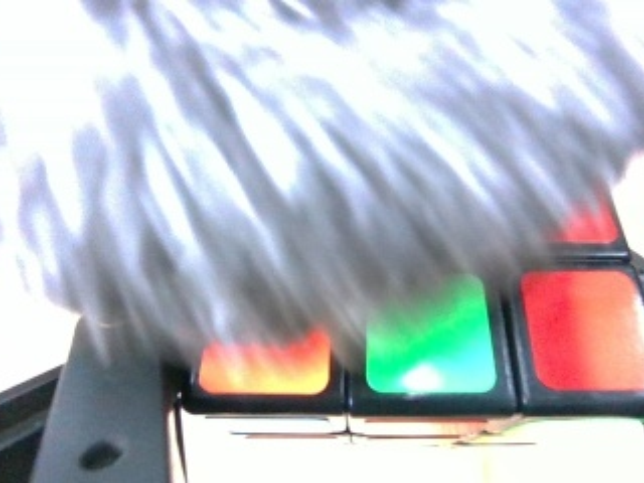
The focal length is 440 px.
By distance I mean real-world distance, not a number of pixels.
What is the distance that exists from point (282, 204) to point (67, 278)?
35 mm

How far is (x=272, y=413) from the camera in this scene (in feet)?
0.224

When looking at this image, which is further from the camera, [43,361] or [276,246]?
[43,361]

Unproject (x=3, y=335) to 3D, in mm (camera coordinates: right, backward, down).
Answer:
(-130, -191, 38)

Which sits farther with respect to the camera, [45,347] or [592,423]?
[45,347]

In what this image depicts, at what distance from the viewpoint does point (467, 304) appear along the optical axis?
6.8 centimetres

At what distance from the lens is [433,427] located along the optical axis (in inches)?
2.79

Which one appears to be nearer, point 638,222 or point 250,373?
point 250,373

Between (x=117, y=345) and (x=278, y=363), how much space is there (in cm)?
2.4

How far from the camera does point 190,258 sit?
64 millimetres

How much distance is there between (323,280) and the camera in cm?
6.3

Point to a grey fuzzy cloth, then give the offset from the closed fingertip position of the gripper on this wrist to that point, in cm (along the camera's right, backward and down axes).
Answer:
[320, 170], offset (-2.0, 5.1, -1.2)

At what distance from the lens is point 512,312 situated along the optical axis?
0.220 feet

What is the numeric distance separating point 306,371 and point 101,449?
0.028 metres

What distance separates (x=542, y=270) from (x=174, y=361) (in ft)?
0.197

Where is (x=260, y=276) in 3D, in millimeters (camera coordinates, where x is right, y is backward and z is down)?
(-9, -63, 5)

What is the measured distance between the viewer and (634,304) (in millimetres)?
66

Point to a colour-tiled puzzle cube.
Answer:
(459, 349)

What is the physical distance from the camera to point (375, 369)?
0.220 ft
